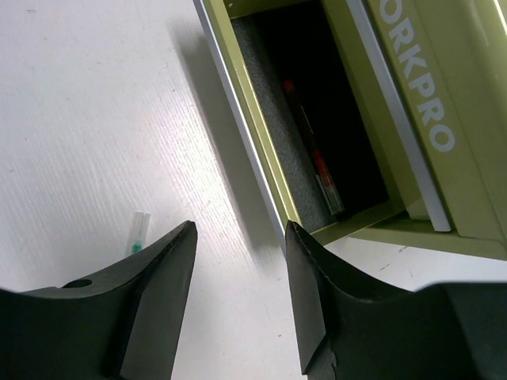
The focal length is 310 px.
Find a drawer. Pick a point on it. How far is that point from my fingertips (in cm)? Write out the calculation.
Where the fingertips would meet: at (240, 229), depth ≈ 14.9 cm
Drawer: at (273, 47), depth ≈ 30.9 cm
Ahead = object depth - fingertip depth = 30.9 - 14.9 = 16.0 cm
Right of the fingertips ≈ 2.6 cm
Down from the fingertips ≈ -16.5 cm
Straight-line distance = sqrt(ahead^2 + right^2 + down^2) = sqrt(16.0^2 + 2.6^2 + (-16.5)^2) = 23.1 cm
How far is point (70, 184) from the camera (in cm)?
27.6
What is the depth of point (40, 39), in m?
0.28
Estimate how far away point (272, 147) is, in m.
0.24
